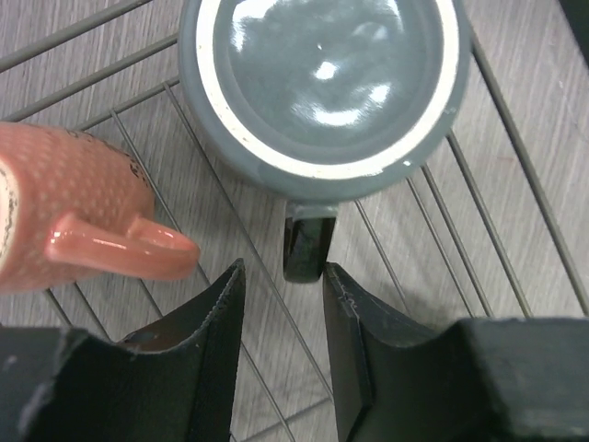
point (x=548, y=91) depth (from camera) (cm): 21.6
point (x=260, y=333) to the salmon-pink cup at (x=69, y=207) dist (cm): 13.6
depth of the salmon-pink cup at (x=69, y=207) (cm): 11.3
closer to viewer point (x=216, y=316) vs point (x=260, y=333): point (x=216, y=316)
camera depth of point (x=303, y=359) (cm): 22.1
point (x=155, y=189) observed depth (cm): 20.4
camera-to-point (x=459, y=163) distance (cm): 21.6
sensor-to-point (x=354, y=361) distance (cm): 8.1
